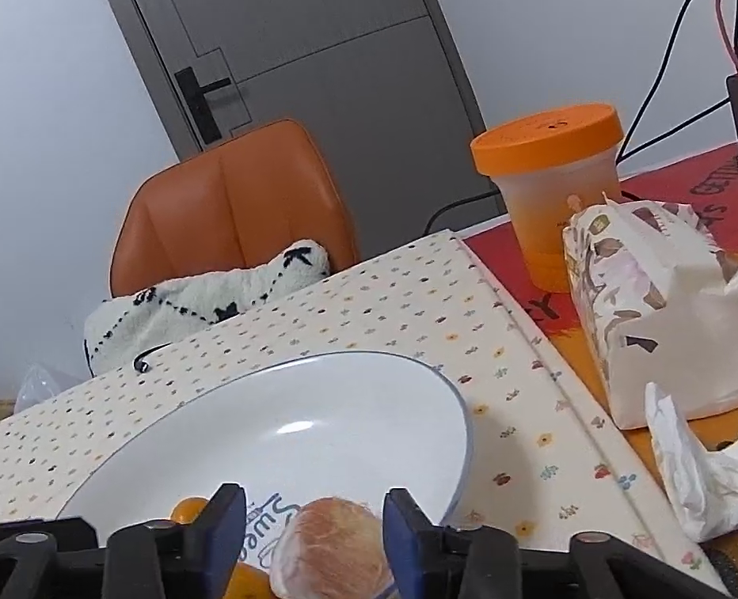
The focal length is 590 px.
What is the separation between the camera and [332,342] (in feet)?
1.418

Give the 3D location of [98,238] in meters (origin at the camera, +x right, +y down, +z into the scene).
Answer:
(-0.819, -0.200, 1.673)

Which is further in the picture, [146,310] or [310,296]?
[146,310]

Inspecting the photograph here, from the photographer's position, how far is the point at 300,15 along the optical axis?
1580 millimetres

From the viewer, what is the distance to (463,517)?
22.2cm

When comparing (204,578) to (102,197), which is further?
(102,197)

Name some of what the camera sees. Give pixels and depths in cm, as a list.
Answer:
- plate (374,405): 28.2 cm
- peeled segment (335,566): 18.2 cm

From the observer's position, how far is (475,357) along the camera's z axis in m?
0.332

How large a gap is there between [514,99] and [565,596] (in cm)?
152.1

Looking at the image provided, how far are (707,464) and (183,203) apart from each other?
3.188 ft

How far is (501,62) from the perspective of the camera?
4.646 feet

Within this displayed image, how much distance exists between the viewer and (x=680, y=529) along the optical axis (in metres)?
0.171

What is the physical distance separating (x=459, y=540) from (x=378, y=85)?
5.652 ft

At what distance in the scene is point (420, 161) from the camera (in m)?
1.769

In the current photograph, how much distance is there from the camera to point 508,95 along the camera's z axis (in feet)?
4.807

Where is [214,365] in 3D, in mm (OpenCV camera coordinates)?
(-126, 53, 471)

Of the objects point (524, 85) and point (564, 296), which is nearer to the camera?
point (564, 296)

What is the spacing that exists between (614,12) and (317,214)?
61.9 centimetres
